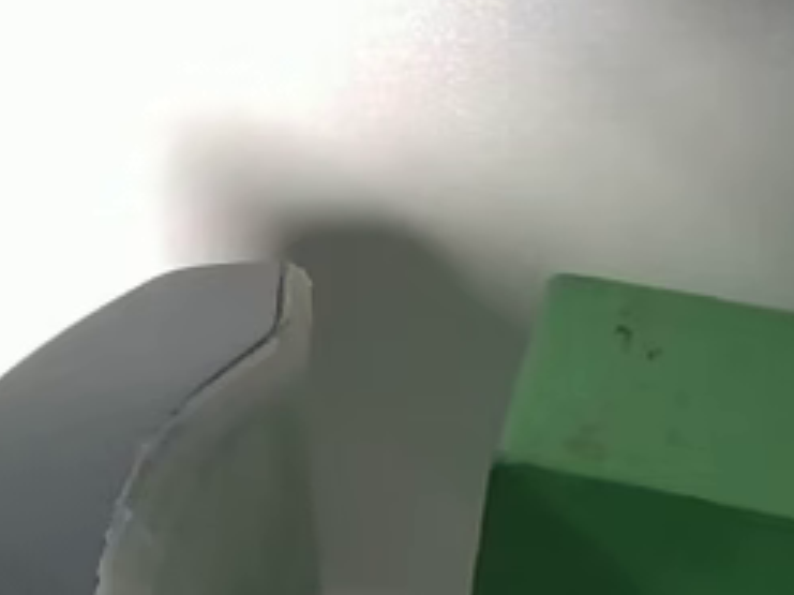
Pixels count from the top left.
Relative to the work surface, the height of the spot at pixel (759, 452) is 3.0 centimeters.
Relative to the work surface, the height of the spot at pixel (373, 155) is 0.0 centimeters.
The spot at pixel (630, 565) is 4.0 centimeters above the work surface.
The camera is 13.8 centimeters above the work surface.
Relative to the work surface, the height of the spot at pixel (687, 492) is 3.9 centimeters.
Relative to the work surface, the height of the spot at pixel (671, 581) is 4.0 centimeters.
